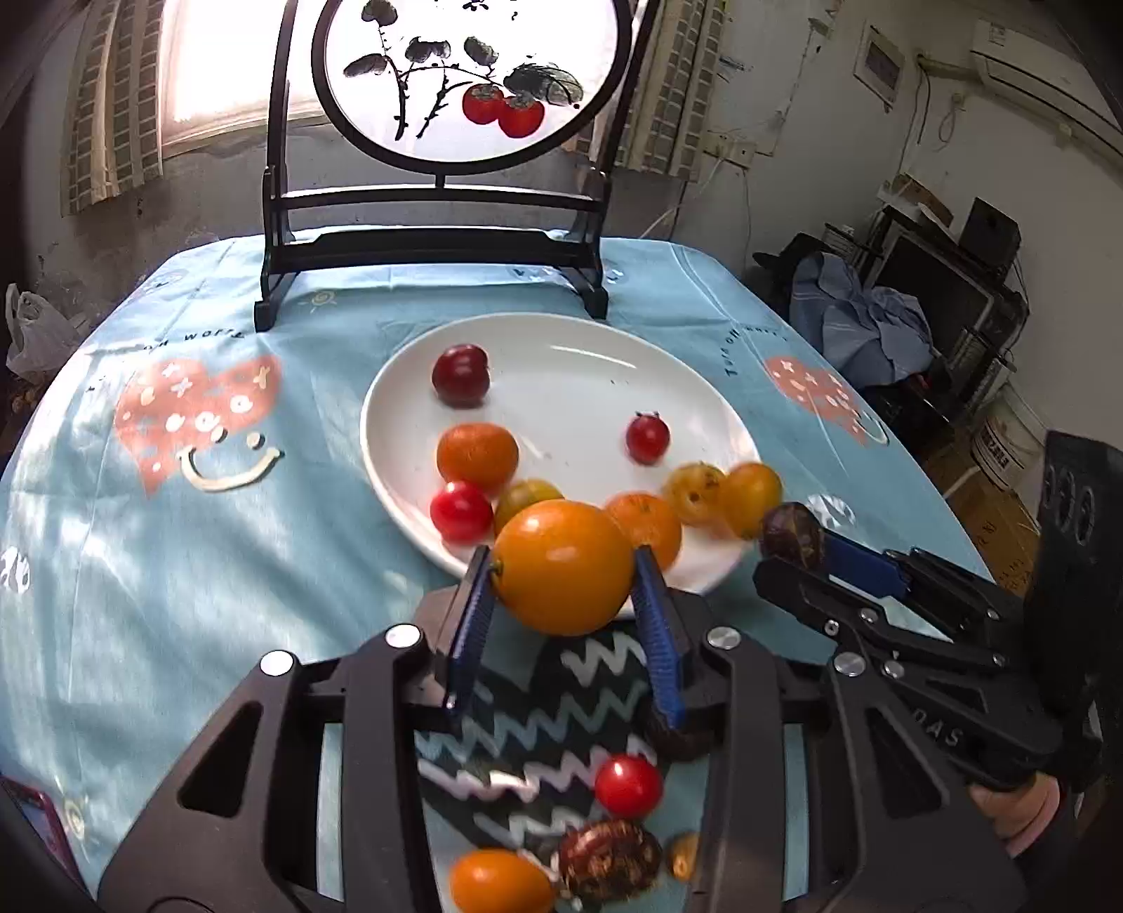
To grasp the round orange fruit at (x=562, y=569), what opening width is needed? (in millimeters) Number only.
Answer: 37
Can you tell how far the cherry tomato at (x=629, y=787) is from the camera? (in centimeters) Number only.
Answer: 13.0
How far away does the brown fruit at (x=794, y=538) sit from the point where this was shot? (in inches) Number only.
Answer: 5.6
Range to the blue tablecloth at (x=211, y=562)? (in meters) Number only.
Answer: 0.168
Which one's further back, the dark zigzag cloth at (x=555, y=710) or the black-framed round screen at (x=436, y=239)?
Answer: black-framed round screen
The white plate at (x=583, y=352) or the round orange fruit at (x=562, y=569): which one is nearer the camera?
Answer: round orange fruit
